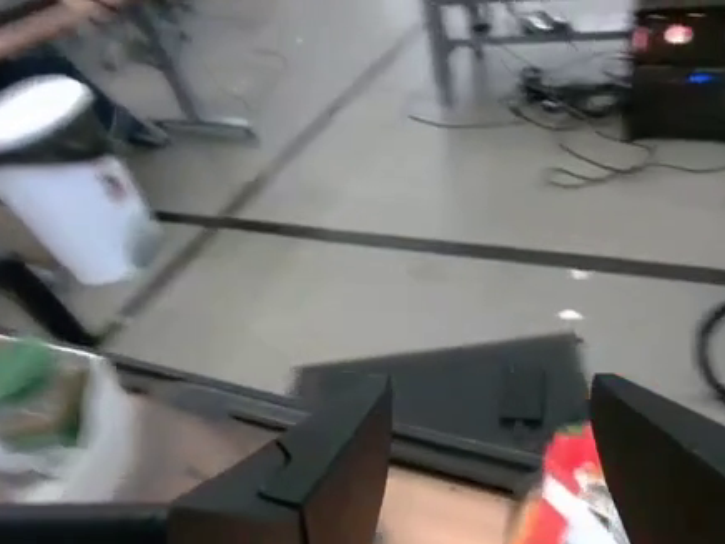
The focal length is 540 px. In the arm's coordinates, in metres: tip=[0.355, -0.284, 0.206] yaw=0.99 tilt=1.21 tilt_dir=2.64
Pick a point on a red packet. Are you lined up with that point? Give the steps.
Red packet: at (569, 524)
Where the gripper would land if it went straight down: (524, 542)
Offset right in the picture ~ 0.014 m
Offset up in the picture ~ 0.003 m
Picture right, in the arm's axes = (cos(yaw), sin(yaw)) = (cos(0.99), sin(0.99)) = (0.549, 0.836)
Picture up, in the arm's axes = (-sin(yaw), cos(yaw)) = (-0.836, 0.549)
Move = offset right * picture right + offset up * picture up = 0.014 * (0.549, 0.836) + 0.003 * (-0.836, 0.549) = (0.005, 0.013) m
Target = tip + move = (0.355, -0.284) + (0.005, 0.013) = (0.360, -0.271) m
Distance to move = sqrt(0.005**2 + 0.013**2) = 0.014 m
Lined up (within 0.02 m)? 0.014 < 0.02, so yes
